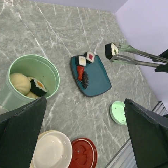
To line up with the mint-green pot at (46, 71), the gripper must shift left.
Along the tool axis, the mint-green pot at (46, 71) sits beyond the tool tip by 6.4 in.
